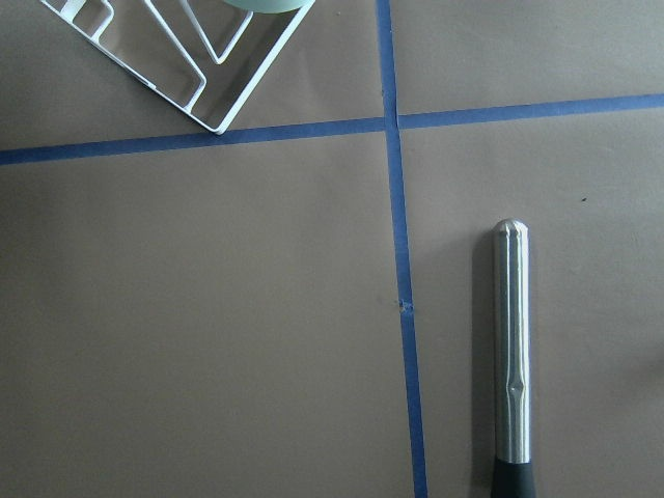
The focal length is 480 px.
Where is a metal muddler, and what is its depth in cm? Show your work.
Pixel: (513, 467)
Opposite edges: (495, 358), (529, 358)
Apparent size = 529 - 495 = 34 px
True size ≈ 2.3 cm
Depth = focal length * true size / apparent size = 480 * 2.3 / 34 = 32.5 cm
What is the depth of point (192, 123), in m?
0.339
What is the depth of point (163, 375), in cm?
35.2
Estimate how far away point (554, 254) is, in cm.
35.4
